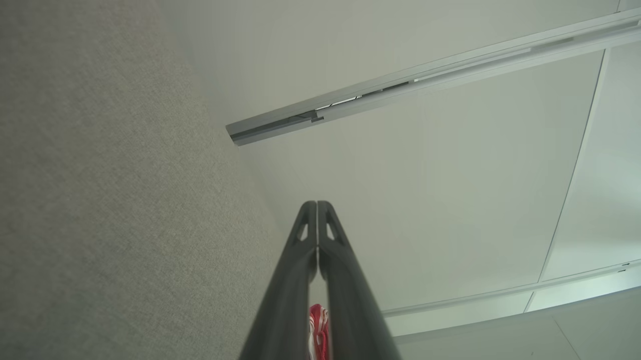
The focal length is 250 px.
Give the depth of point (x=357, y=152) relative to the camera. (Unit: inches)
28.7 in or so.
Distance of point (x=90, y=309) relative to point (x=357, y=152) in inches?
Just about 26.3 in.
How long would a straight line from point (x=136, y=106) to point (x=454, y=224) be in inches?
My estimate is 37.6 in.
dist point (x=183, y=185) to point (x=162, y=48) in inches?
Best guess: 6.3 in.
